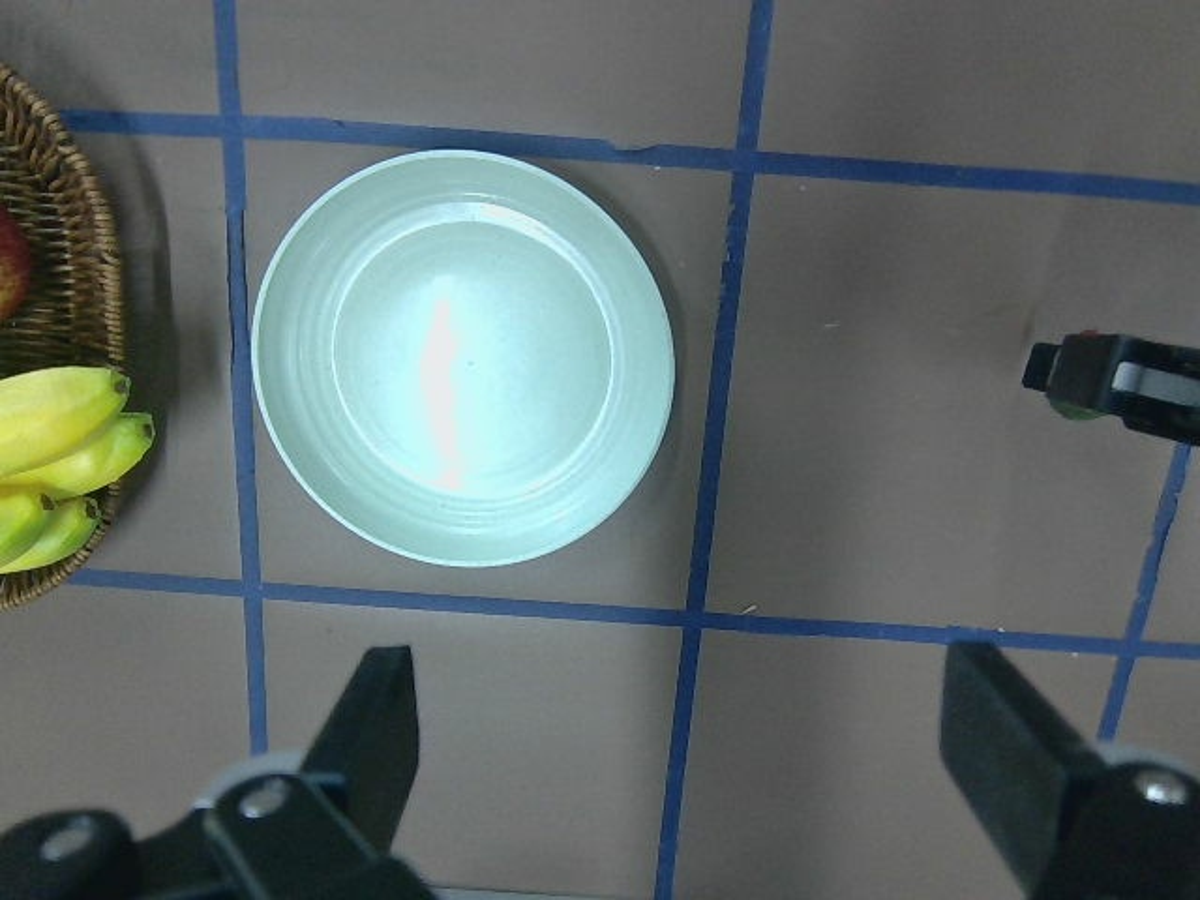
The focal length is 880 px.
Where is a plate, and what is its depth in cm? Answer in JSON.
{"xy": [464, 357], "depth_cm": 42.7}
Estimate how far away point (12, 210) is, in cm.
40.9
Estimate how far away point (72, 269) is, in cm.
41.3
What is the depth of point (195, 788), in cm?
50.8
